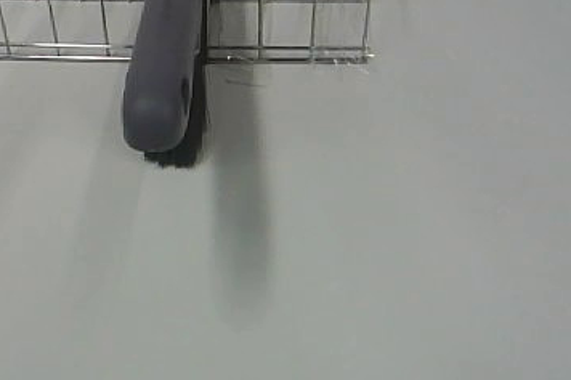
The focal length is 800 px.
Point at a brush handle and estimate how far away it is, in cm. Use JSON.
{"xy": [159, 80], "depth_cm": 33.8}
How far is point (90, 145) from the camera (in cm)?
52.6
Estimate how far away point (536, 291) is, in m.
0.434
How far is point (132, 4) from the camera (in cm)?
62.8
